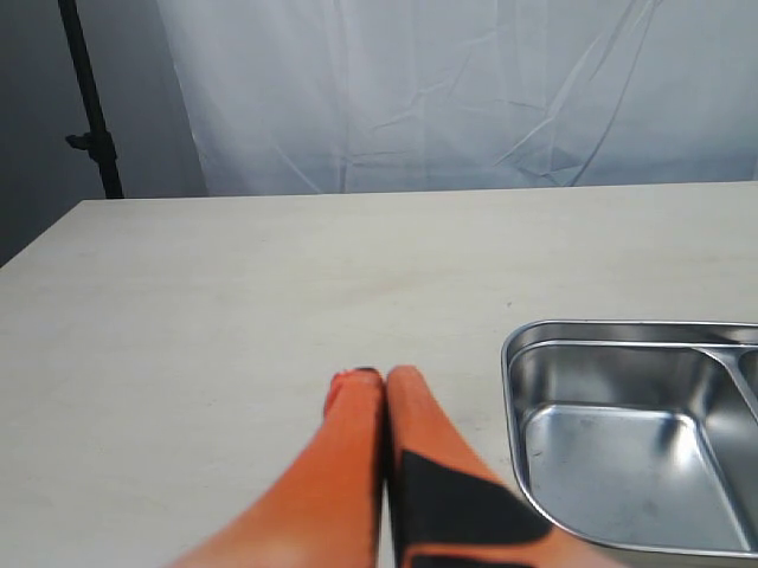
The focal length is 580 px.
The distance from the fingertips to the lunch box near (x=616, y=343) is 28.2 centimeters.
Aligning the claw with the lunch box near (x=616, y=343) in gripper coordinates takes 14.5 centimeters to the right and 10.4 centimeters down.
